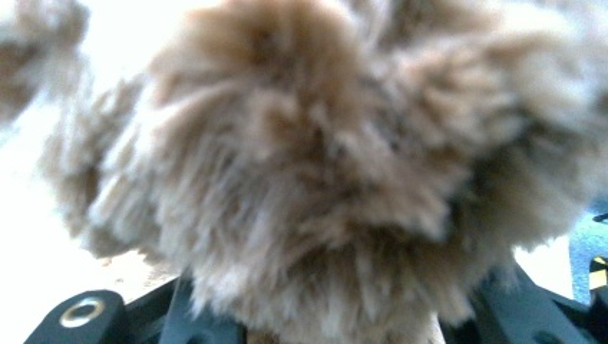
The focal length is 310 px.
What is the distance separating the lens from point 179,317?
6.2 centimetres

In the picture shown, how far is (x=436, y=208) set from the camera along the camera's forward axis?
0.165 feet
